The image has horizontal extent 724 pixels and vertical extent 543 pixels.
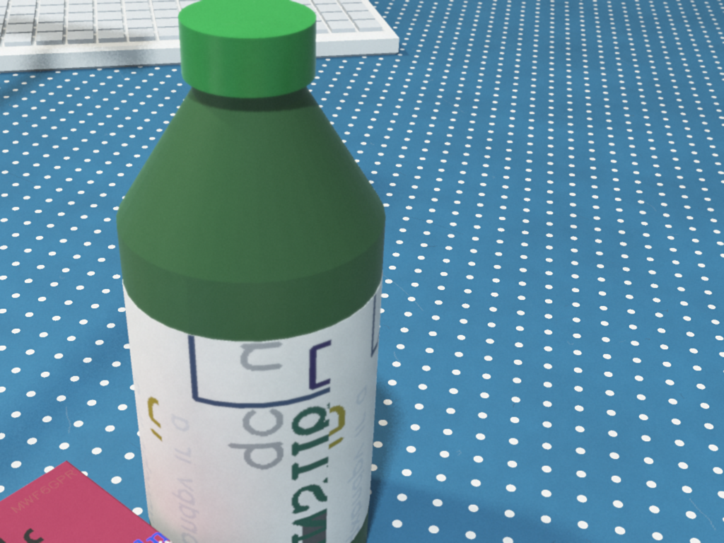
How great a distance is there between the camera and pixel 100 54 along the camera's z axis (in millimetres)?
610

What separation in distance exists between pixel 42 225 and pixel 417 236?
0.568 feet

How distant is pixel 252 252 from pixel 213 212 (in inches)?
0.48

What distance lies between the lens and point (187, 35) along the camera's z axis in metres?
0.203

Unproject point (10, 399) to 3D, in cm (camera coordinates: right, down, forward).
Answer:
(-12.4, 4.5, 34.2)

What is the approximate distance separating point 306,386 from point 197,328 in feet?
0.099

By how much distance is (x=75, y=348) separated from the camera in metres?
0.368

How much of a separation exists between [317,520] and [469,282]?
18.4 centimetres

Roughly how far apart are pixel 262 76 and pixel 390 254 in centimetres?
23.8

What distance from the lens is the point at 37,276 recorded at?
1.341 ft

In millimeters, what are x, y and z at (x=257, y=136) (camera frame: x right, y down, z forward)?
(-23, -29, 209)

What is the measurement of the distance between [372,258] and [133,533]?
10.1 centimetres

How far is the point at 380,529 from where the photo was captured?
297 mm

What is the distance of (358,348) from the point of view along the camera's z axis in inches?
9.27

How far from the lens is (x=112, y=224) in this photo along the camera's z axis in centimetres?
44.9

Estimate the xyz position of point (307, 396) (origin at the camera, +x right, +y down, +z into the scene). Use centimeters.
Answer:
(-1.3, 3.0, 23.0)

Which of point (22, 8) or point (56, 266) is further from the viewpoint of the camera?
point (22, 8)

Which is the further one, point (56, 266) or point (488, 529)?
point (56, 266)

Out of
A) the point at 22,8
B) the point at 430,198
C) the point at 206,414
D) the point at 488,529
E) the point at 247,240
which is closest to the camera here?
the point at 247,240

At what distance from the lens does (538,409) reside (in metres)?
0.348

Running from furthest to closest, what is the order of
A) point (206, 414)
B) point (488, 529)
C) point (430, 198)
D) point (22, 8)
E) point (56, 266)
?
point (22, 8), point (430, 198), point (56, 266), point (488, 529), point (206, 414)

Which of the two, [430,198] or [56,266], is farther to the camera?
[430,198]

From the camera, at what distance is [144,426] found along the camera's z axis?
25.0cm
